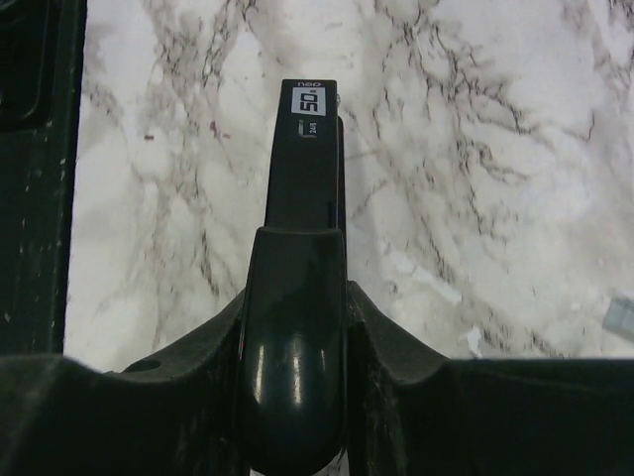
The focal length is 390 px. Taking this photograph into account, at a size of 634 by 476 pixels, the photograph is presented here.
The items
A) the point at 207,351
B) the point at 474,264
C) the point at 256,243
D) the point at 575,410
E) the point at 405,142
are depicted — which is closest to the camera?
the point at 575,410

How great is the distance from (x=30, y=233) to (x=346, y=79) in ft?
0.577

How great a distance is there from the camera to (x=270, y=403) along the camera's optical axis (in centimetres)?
8.3

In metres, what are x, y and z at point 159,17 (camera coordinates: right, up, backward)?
(-0.093, 0.130, -0.226)

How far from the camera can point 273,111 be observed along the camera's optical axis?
19.9 centimetres

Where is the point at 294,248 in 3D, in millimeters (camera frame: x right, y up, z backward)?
(-7, -2, -107)

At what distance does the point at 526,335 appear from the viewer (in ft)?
0.509

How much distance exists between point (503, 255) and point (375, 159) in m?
0.071

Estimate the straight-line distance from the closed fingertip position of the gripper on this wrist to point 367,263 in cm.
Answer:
3.6

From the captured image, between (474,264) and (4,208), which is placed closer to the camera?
(474,264)

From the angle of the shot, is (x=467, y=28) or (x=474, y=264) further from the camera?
(x=467, y=28)

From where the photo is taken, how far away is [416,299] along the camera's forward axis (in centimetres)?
16.3

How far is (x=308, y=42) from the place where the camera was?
211mm

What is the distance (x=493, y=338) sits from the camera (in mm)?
156

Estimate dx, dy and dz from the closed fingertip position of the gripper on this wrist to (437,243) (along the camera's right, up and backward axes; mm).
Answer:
(58, 17, -21)

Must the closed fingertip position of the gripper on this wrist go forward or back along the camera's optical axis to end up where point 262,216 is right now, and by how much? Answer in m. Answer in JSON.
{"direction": "forward", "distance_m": 0.032}

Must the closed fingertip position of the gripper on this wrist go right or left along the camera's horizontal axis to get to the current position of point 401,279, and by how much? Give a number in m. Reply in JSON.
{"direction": "right", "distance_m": 0.042}

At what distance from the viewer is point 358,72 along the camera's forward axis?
0.201 metres

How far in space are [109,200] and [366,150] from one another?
0.129 m

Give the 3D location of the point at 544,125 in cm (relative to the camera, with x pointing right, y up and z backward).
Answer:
(10.7, 5.4, -18.3)

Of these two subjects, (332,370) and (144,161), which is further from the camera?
(144,161)

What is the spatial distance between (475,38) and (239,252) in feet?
0.536

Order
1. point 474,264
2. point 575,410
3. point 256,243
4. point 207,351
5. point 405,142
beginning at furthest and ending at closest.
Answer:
point 405,142 → point 474,264 → point 256,243 → point 207,351 → point 575,410

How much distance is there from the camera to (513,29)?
0.660 ft

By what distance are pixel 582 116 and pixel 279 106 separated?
144 millimetres

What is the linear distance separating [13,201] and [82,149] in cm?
4.3

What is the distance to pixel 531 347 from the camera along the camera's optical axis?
0.504ft
